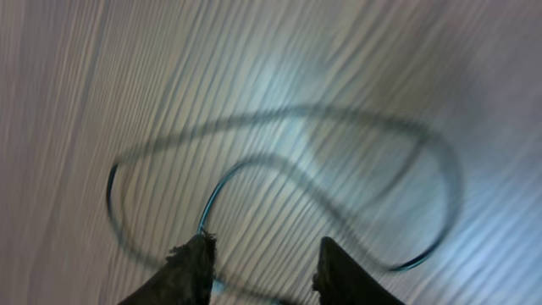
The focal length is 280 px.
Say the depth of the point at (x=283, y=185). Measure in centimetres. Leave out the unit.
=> 24.5
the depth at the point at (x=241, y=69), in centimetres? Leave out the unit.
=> 23.2
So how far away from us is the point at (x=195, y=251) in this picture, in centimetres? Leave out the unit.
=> 7.8
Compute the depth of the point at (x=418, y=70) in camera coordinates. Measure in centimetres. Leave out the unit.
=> 20.2
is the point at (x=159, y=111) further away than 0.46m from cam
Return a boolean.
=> False
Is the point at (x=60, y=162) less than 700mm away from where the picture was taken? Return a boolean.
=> True
